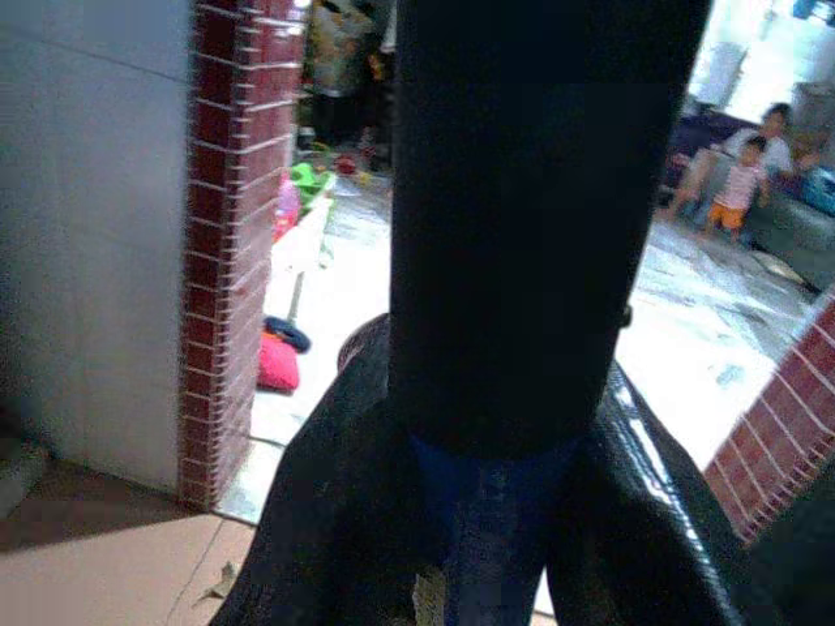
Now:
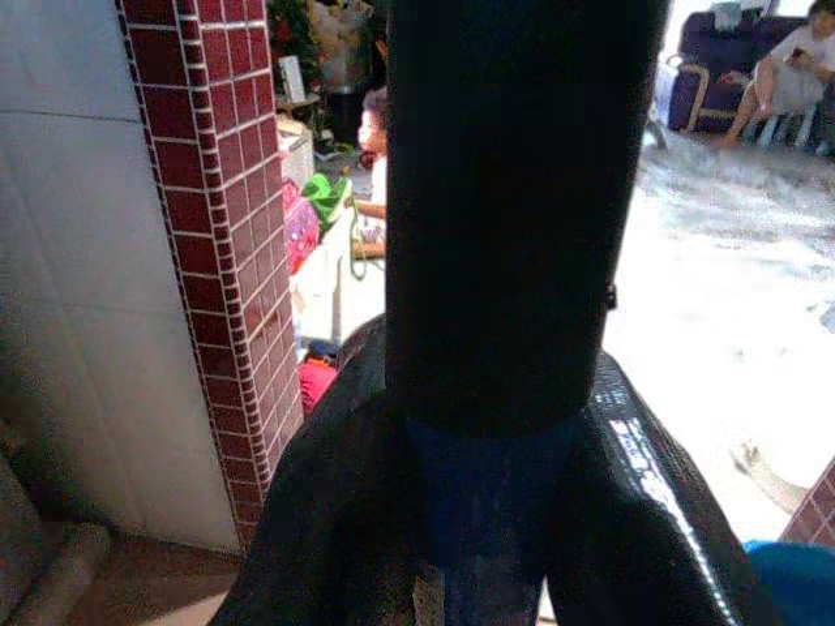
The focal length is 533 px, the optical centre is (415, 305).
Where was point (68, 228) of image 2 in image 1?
[93, 159]
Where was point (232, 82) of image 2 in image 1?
[269, 68]
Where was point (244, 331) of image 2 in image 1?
[231, 279]
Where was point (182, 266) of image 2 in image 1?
[191, 211]
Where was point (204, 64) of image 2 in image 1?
[253, 49]
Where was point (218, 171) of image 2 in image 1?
[242, 137]
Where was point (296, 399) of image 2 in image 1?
[256, 356]
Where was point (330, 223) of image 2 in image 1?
[308, 209]
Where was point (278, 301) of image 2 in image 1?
[260, 263]
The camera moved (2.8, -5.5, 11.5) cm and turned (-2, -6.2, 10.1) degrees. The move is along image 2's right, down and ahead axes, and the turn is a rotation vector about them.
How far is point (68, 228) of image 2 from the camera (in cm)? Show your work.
In image 1: (93, 159)
Lens distortion: small
With the camera's turn undone = (93, 159) rotated by (2, 6.2, -10.1) degrees = (144, 199)
Shift in x = 144 − 68 = 76 px
Pixels from centre = 144 − 415 = -271 px
Depth = (focal length × move right − pixels from centre × move ahead) / shift = (533 × 2.8 − (-271) × 11.5) / 76 = (1492.4 − (-3116.5)) / 76 = 4608.9 / 76 = 60.6 cm
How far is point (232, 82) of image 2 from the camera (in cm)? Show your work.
In image 1: (269, 68)
Lens distortion: small
With the camera's turn undone = (269, 68) rotated by (2, 6.2, -10.1) degrees = (287, 76)
Shift in x = 287 − 232 = 55 px
Pixels from centre = 287 − 415 = -128 px
Depth = (focal length × move right − pixels from centre × move ahead) / shift = (533 × 2.8 − (-128) × 11.5) / 55 = (1492.4 − (-1472)) / 55 = 2964.4 / 55 = 53.9 cm
